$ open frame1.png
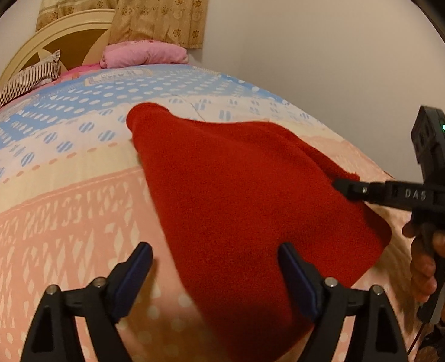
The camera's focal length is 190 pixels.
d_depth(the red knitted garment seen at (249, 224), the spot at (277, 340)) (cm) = 4.5
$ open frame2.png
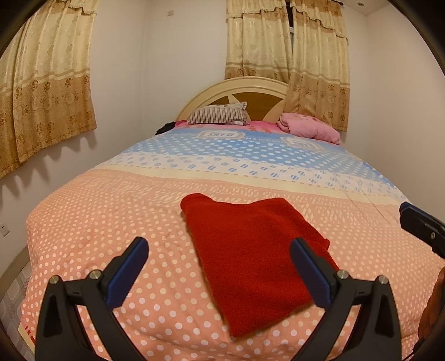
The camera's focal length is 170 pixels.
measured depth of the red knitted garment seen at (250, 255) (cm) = 22.4
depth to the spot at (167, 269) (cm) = 24.2
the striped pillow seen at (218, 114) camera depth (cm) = 157.0
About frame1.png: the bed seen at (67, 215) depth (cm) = 12.9
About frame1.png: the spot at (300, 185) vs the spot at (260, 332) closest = spot at (260, 332)
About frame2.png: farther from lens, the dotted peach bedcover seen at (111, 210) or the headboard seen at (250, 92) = headboard
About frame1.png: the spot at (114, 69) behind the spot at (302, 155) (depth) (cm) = 55.6
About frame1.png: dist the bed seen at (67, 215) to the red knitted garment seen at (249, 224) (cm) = 16.6
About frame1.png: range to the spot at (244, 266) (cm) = 9.8
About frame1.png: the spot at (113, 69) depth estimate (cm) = 73.6
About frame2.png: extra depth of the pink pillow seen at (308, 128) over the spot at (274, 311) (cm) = 109.6
